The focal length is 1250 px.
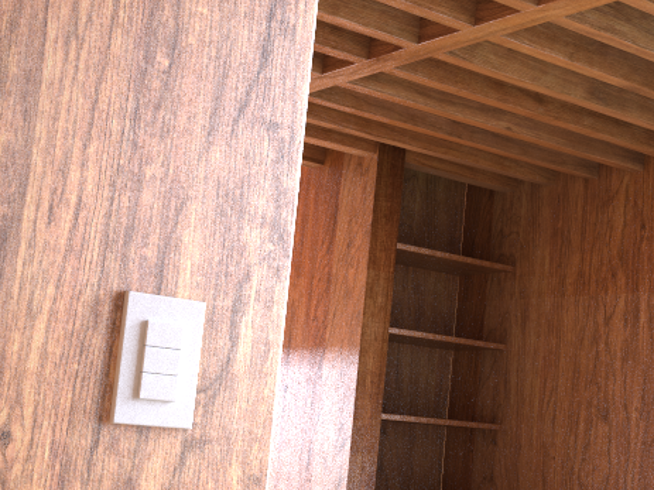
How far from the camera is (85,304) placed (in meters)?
1.21

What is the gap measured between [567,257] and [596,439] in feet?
2.83

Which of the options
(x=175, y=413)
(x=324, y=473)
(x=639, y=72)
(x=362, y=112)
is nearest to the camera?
(x=175, y=413)

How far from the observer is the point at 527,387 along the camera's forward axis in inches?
225

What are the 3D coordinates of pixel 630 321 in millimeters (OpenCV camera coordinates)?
(1293, 326, 5239)

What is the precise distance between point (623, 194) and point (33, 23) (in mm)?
4485

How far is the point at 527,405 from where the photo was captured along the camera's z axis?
18.7 ft

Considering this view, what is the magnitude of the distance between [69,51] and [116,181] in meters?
0.13

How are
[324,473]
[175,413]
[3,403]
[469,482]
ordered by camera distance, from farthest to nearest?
1. [469,482]
2. [324,473]
3. [175,413]
4. [3,403]

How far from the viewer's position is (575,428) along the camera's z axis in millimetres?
5415

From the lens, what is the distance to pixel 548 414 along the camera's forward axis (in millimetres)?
5575

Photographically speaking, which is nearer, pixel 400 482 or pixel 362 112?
pixel 362 112

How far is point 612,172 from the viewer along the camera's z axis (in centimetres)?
548

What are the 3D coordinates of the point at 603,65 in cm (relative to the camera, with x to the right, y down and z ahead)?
(90, -59, 405)

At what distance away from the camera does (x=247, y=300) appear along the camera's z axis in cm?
130

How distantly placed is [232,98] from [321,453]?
437cm

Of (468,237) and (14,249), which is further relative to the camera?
(468,237)

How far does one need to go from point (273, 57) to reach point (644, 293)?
4128 millimetres

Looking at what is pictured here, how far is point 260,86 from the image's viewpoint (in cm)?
133

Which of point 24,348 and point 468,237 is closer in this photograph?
point 24,348

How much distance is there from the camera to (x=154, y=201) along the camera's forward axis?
1252 mm

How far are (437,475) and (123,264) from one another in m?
5.07

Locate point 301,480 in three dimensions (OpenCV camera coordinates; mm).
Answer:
(-111, 1054, 5639)
